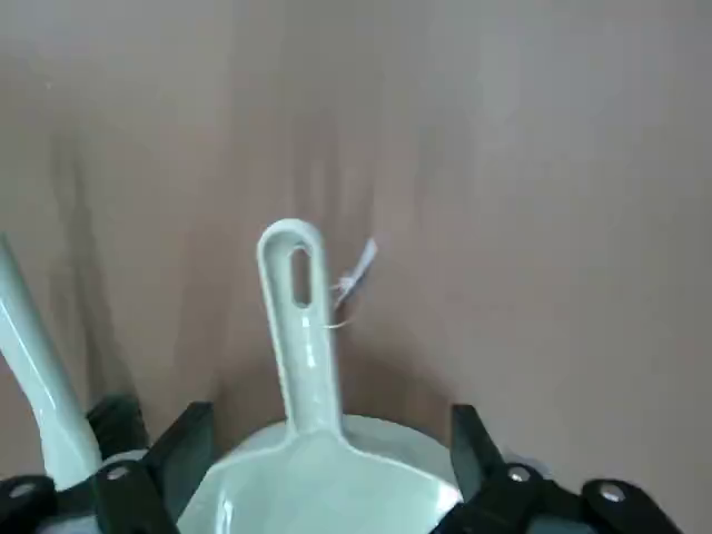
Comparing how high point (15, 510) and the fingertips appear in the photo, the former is lower.
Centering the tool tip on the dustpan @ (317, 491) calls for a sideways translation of 1.9 cm left.
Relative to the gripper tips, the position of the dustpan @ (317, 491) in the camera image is lower.
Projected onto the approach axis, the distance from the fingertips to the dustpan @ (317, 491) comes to 10.7 cm.
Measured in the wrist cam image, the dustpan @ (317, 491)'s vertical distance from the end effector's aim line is 10.4 cm down.
